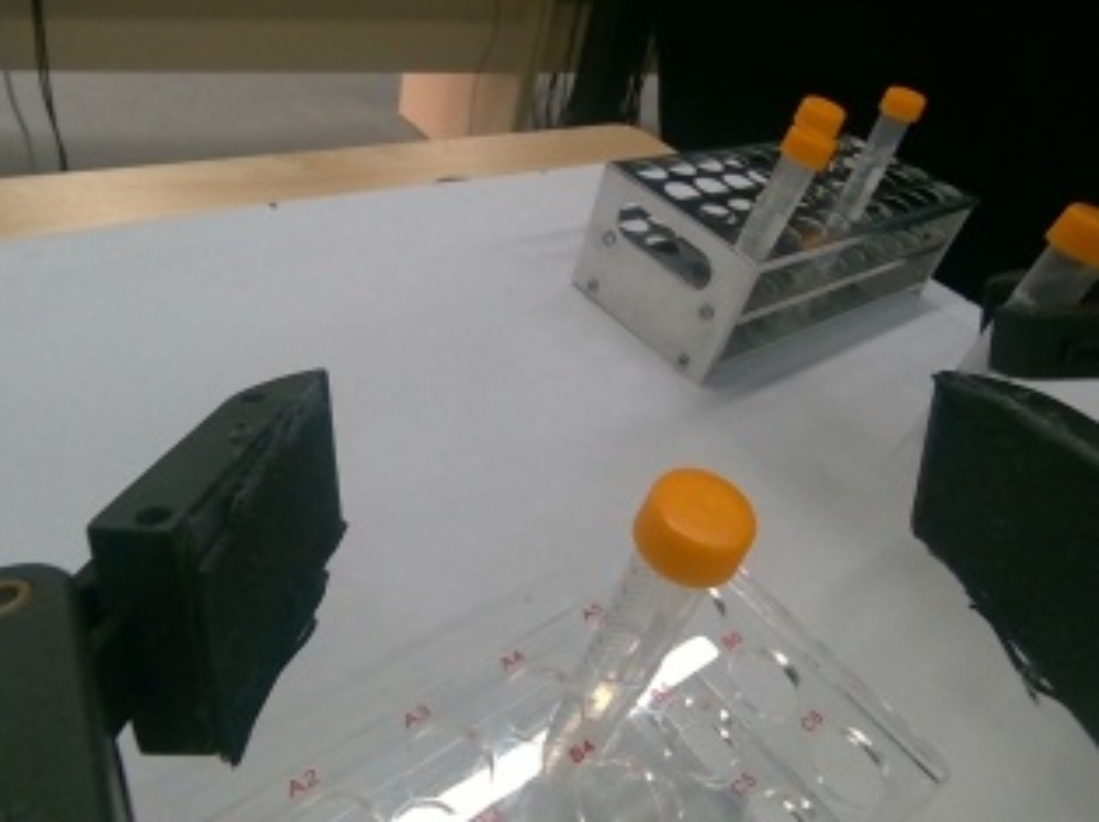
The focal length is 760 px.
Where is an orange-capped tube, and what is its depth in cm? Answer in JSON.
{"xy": [694, 515], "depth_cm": 13.8}
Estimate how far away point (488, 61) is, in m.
1.742
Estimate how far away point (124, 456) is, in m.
0.272
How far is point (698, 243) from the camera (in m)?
0.359
